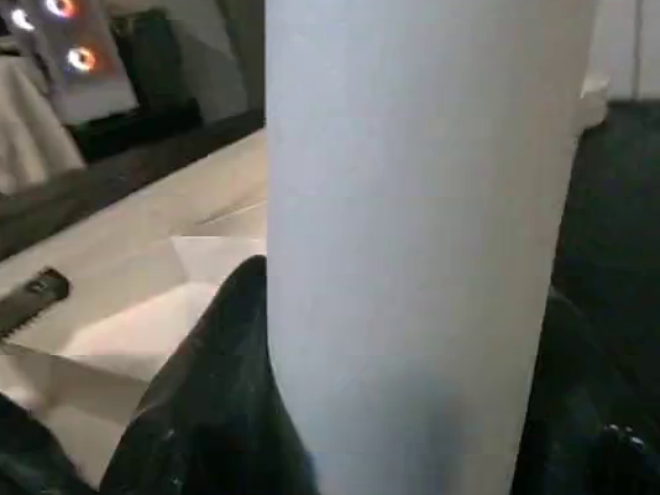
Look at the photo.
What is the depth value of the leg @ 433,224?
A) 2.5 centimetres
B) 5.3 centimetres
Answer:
B) 5.3 centimetres
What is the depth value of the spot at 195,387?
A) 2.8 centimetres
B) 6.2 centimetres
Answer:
B) 6.2 centimetres
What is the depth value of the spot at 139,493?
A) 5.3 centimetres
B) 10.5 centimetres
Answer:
A) 5.3 centimetres
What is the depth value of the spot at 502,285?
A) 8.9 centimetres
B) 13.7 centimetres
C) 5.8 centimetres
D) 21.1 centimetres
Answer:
C) 5.8 centimetres
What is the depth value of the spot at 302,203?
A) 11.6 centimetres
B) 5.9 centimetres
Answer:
B) 5.9 centimetres
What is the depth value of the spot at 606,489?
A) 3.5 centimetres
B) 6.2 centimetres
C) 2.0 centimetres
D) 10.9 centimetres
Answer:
B) 6.2 centimetres
